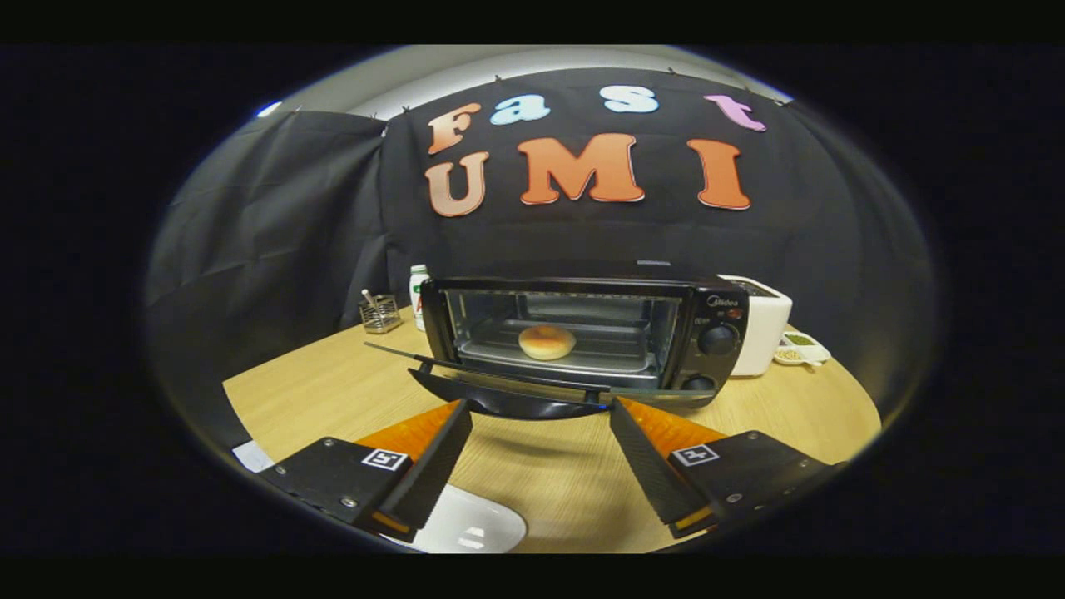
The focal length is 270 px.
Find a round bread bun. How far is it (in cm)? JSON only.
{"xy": [545, 342], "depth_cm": 30.9}
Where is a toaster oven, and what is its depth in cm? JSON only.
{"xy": [678, 354], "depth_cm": 22.6}
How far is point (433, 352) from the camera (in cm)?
31.4
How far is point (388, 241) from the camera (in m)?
1.03
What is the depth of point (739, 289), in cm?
19.2
